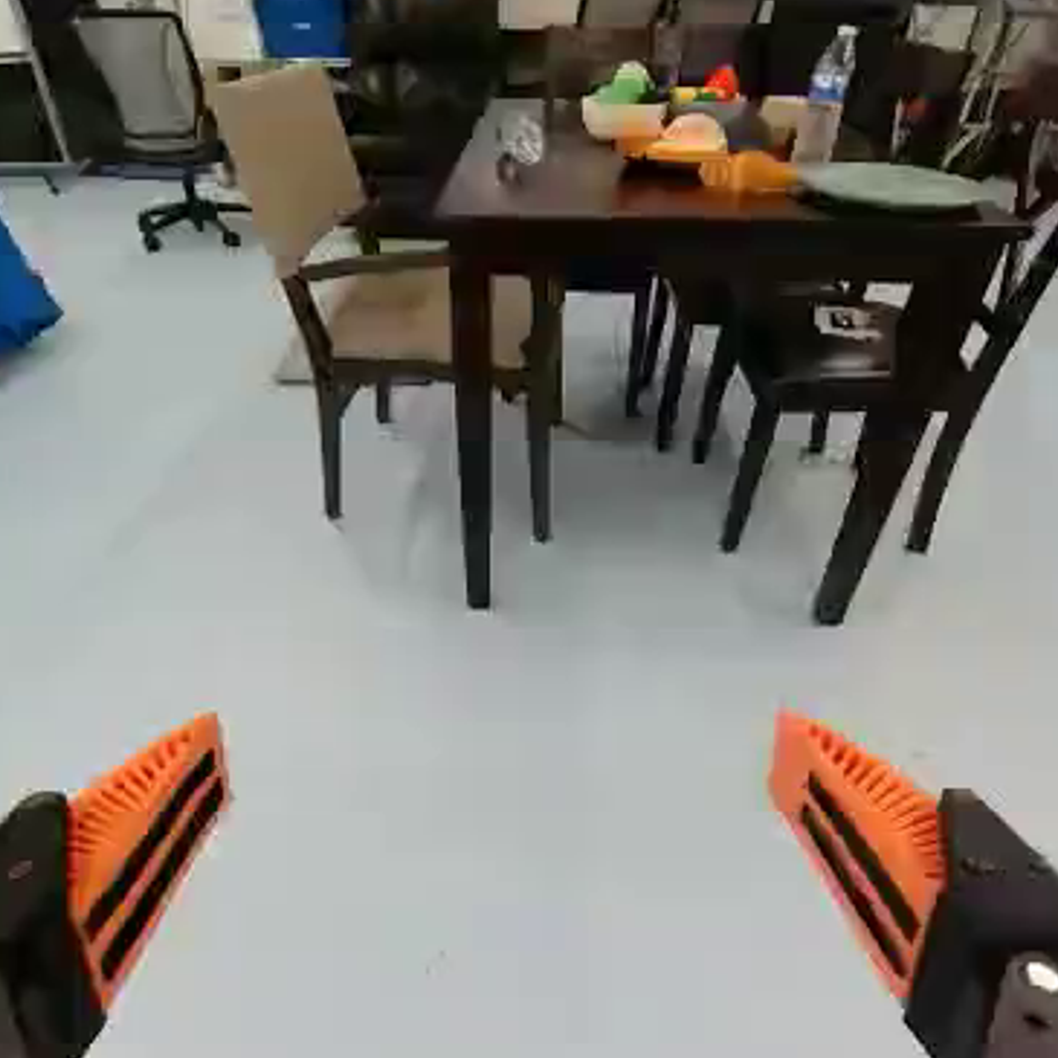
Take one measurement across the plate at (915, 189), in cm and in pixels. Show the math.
Physical size ≈ 24.2 cm
Edges: (800, 175), (990, 199)
Apparent size = sqrt((990 - 800)^2 + (199 - 175)^2) = 192 px
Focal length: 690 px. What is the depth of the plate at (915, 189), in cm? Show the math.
Depth = focal length * physical size / apparent size = 690 * 24.2 / 192 = 87.0 cm
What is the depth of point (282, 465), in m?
1.749
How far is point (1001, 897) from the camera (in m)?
0.112
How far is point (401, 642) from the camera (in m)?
1.297
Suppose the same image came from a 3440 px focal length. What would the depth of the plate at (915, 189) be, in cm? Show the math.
Depth = focal length * physical size / apparent size = 3440 * 24.2 / 192 = 433.6 cm
